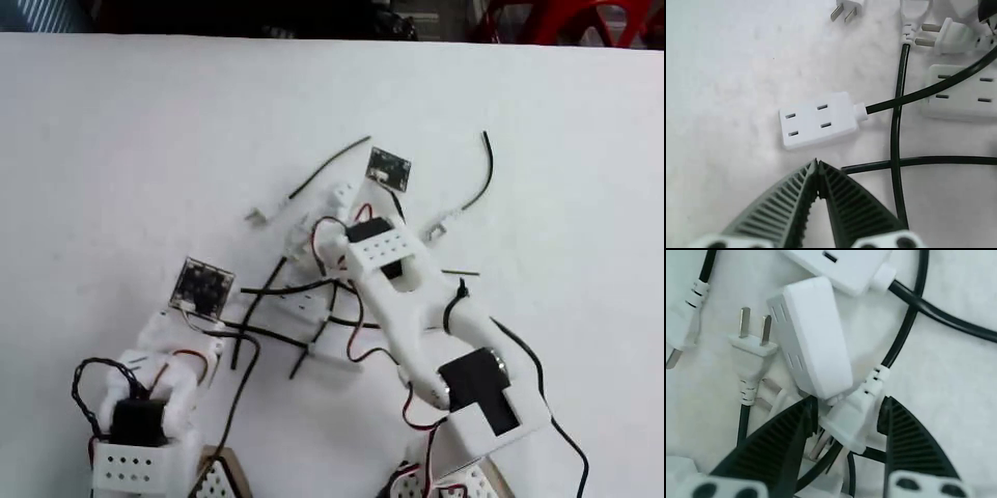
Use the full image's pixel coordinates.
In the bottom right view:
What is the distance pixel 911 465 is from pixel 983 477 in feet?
0.23

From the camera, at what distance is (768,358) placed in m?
0.14

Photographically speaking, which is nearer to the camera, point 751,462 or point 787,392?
point 751,462

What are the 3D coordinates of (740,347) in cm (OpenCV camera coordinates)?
(-5.1, -1.5, 14.4)

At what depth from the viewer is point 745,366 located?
0.15m

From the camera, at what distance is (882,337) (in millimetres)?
127

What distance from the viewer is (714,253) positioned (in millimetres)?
137

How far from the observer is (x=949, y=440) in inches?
5.16

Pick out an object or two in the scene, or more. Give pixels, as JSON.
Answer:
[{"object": "white two-prong plug", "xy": [849, 417]}]

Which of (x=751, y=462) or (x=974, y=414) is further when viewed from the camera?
(x=974, y=414)

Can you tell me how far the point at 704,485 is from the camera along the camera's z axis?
73 mm

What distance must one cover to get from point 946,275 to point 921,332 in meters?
0.03

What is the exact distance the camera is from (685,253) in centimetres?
14.3

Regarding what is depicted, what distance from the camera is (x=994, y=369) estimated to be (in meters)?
0.12

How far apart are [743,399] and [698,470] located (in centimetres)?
7.3

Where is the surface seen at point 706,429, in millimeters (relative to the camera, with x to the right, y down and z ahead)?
(-83, 38, 171)

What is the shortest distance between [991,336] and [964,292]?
0.02 meters

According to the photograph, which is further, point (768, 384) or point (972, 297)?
point (768, 384)
